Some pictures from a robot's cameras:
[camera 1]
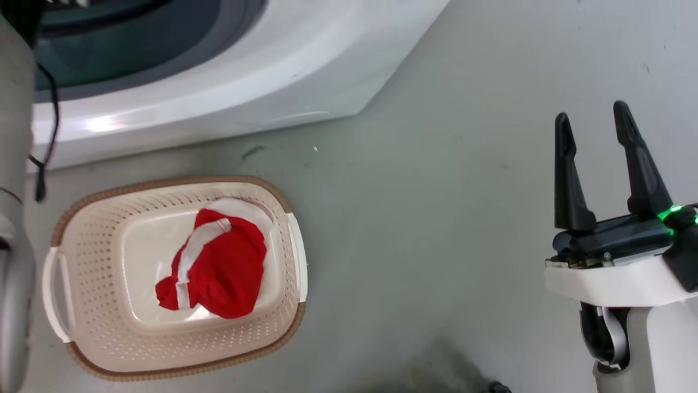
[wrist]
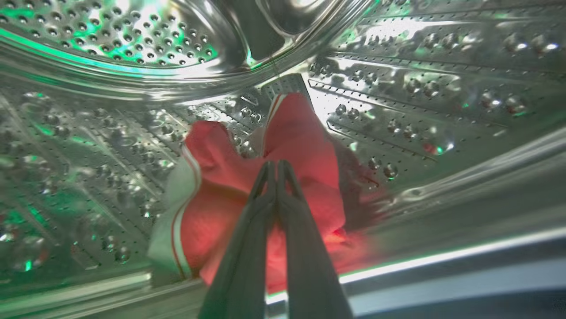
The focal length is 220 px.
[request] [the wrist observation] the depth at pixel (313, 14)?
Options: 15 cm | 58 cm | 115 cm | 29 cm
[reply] 29 cm
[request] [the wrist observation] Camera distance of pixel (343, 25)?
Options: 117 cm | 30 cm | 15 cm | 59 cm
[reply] 30 cm
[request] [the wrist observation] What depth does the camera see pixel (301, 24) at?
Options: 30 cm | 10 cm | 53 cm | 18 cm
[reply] 30 cm
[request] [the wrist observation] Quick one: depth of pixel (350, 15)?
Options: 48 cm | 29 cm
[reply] 29 cm
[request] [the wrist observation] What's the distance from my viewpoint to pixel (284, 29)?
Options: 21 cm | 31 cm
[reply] 31 cm
